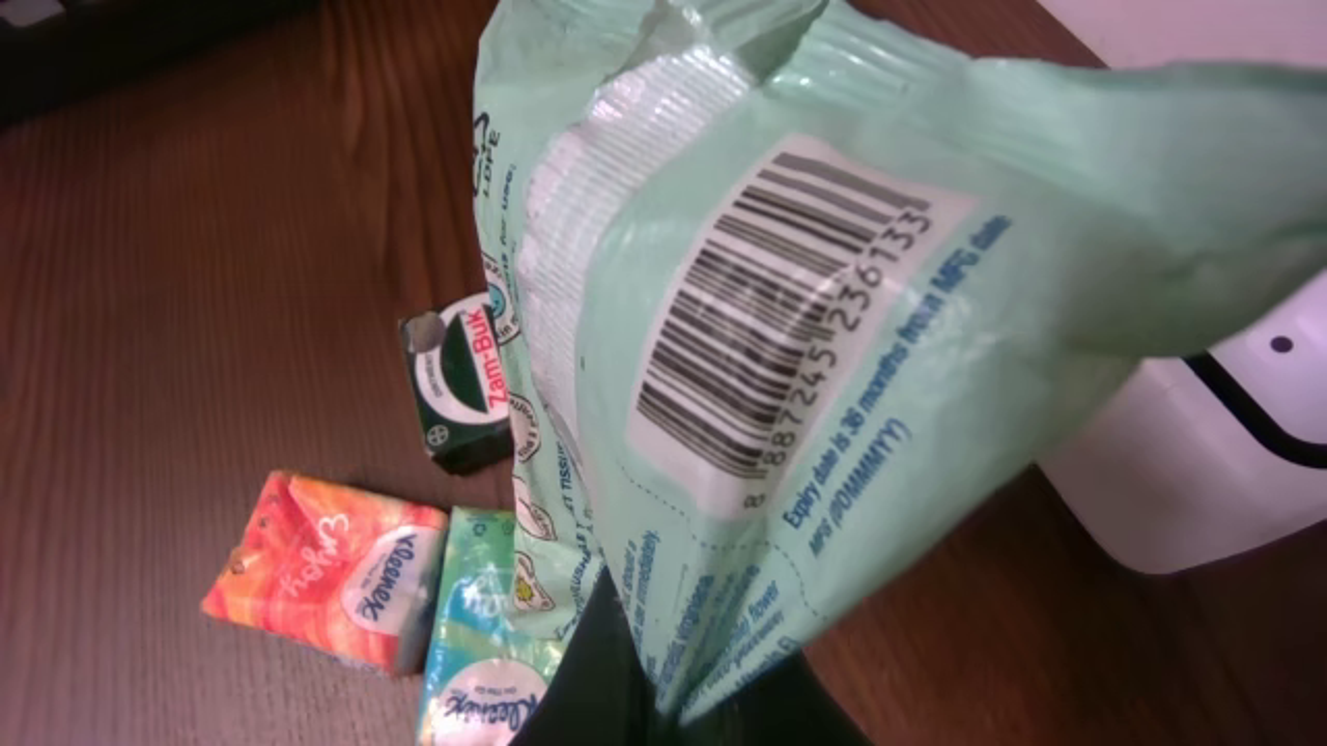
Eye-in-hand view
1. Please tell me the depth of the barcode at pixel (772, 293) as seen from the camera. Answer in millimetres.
About 59 millimetres
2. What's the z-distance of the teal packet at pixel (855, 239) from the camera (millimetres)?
About 58 millimetres
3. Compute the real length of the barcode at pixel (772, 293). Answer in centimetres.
About 3.1 centimetres
